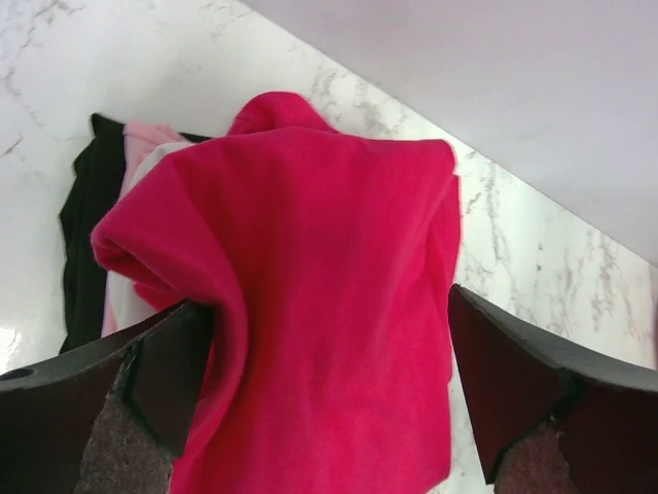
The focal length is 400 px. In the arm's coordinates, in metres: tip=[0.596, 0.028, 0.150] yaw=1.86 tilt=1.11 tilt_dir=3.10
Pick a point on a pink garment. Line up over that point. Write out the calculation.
Pink garment: at (316, 234)
Spot straight below the gripper: (299, 299)
Error right in the image ~ 0.009 m
Error up in the image ~ 0.029 m
Image right, in the arm's axes = (cos(yaw), sin(yaw)) = (cos(1.86), sin(1.86)) = (-0.285, 0.958)
Image up, in the arm's axes = (-sin(yaw), cos(yaw)) = (-0.958, -0.285)
Move = error right * image right + error up * image up = 0.009 * (-0.285, 0.958) + 0.029 * (-0.958, -0.285) = (-0.030, 0.000) m
Goal = tip + move = (0.596, 0.028) + (-0.030, 0.000) = (0.566, 0.028) m
Length of the move = sqrt((-0.030)**2 + 0.000**2) = 0.030 m
Already lined up (within 0.02 m)? 0.030 >= 0.02, so no
